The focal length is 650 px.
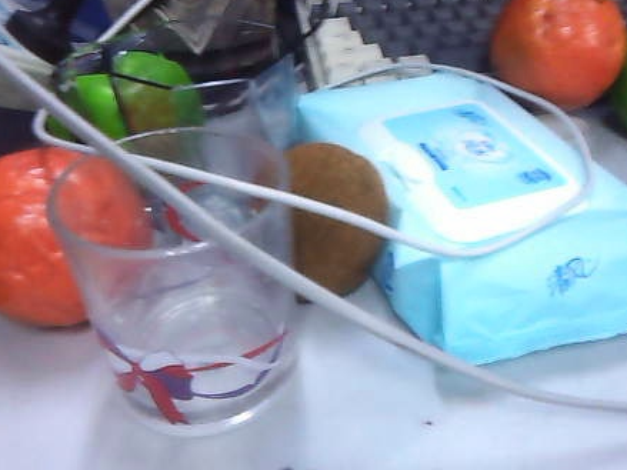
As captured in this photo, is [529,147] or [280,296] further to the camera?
[529,147]

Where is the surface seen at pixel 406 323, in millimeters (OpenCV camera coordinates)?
(42, 40, 288)

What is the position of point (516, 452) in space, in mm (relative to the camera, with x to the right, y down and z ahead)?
(75, 80, 236)

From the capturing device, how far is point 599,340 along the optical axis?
10.77 inches

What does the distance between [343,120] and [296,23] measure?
0.171 metres

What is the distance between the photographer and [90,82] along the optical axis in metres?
0.327

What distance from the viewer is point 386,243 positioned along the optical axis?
276 mm

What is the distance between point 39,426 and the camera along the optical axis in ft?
0.867

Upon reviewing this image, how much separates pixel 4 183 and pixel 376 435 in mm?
175

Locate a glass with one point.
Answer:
[182,277]

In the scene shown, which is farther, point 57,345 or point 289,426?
point 57,345

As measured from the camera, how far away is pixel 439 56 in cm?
42.6

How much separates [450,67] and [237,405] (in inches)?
9.73

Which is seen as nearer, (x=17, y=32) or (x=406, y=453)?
(x=406, y=453)

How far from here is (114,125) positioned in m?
0.331

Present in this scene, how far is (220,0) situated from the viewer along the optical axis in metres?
0.445

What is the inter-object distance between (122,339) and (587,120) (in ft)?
1.098

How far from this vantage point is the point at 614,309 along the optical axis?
0.255 m

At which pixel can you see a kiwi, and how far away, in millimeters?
[340, 255], 277 millimeters
